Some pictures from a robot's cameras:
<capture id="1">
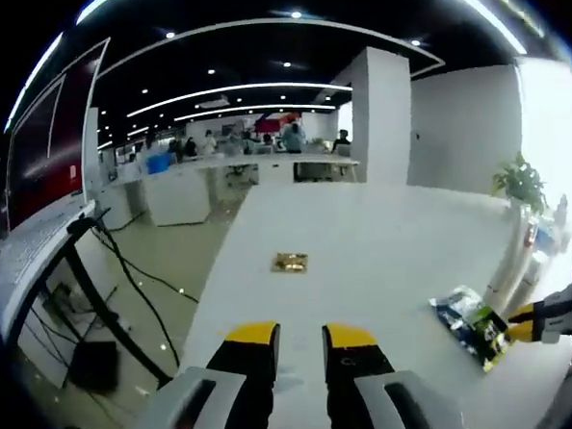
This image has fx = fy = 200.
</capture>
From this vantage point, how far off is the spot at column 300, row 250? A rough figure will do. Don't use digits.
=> Forty-two centimetres
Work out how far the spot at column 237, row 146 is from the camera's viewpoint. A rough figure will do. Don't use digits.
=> Four hundred fourteen centimetres
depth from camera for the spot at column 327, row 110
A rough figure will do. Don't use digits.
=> Five hundred centimetres
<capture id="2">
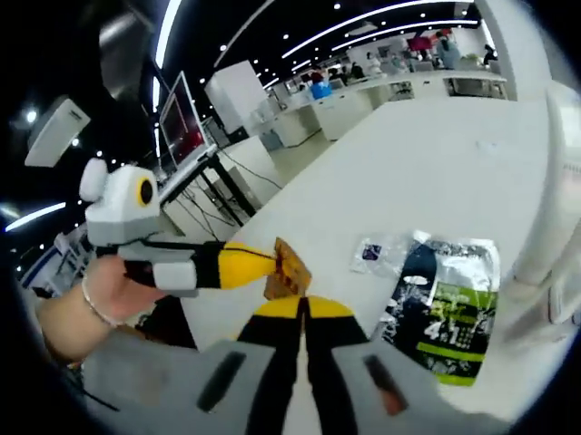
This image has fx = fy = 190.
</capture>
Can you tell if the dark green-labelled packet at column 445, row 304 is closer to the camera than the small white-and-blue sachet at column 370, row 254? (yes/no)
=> Yes
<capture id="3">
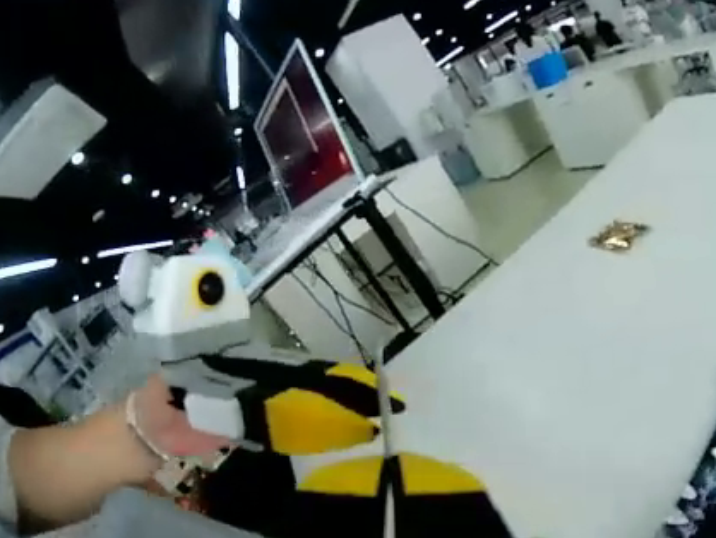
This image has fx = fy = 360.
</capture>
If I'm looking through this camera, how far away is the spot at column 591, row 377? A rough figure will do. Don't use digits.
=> Twenty-two centimetres
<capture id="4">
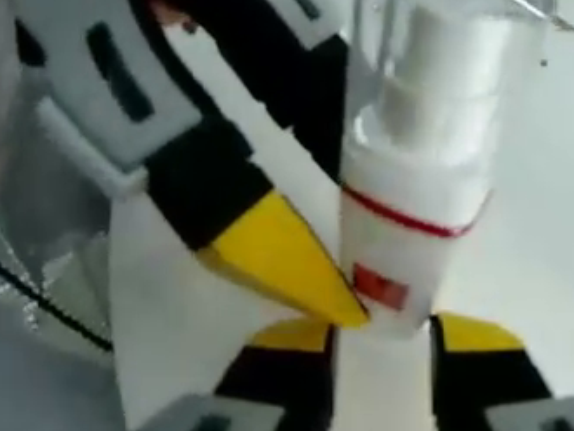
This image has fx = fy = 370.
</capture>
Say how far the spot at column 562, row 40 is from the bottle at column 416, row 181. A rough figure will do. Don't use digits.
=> Thirty-seven centimetres
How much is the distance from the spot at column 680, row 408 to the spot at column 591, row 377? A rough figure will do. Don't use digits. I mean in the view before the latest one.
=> Eight centimetres
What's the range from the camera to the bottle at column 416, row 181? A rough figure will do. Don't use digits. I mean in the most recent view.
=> Six centimetres
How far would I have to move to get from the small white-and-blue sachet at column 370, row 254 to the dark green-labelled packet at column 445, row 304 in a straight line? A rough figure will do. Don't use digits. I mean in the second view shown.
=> Eleven centimetres
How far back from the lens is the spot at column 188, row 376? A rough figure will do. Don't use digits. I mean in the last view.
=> Thirteen centimetres
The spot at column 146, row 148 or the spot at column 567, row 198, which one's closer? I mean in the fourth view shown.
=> The spot at column 146, row 148
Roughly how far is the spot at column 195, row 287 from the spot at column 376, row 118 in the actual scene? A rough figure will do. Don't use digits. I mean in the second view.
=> Seventy-seven centimetres
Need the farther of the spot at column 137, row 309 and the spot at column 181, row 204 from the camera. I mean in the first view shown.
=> The spot at column 181, row 204
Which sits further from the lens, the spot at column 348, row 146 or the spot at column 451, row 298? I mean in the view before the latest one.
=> The spot at column 451, row 298
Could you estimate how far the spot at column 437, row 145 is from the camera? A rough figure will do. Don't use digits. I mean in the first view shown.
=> Two hundred twenty-six centimetres
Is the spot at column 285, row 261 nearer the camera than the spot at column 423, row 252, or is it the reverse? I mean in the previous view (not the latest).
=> The spot at column 285, row 261
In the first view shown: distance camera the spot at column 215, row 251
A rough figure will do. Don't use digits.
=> One hundred eighty-five centimetres
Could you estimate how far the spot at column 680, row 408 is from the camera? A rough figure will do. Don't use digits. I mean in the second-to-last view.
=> Fifteen centimetres
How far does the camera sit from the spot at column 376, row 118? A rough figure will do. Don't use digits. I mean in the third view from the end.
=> Sixty-four centimetres
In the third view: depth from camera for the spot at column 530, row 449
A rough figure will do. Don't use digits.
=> Twenty-one centimetres
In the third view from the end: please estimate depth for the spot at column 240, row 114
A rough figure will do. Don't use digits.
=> Three hundred sixty-nine centimetres
